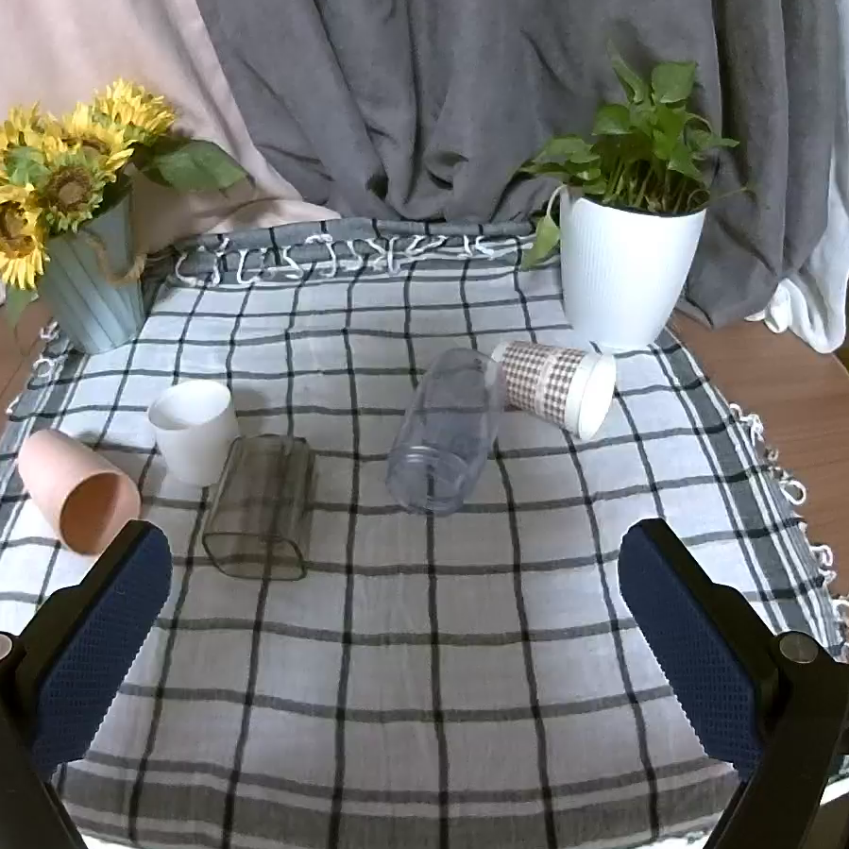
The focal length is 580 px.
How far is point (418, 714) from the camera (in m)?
0.301
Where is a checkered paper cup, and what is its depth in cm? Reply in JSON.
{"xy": [556, 386], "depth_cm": 43.9}
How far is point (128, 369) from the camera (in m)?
0.569
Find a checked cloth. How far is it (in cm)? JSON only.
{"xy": [386, 658], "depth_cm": 33.2}
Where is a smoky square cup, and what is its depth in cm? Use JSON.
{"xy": [261, 504], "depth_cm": 39.6}
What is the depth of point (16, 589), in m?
0.365
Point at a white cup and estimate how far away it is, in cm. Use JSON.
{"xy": [195, 432], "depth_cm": 40.5}
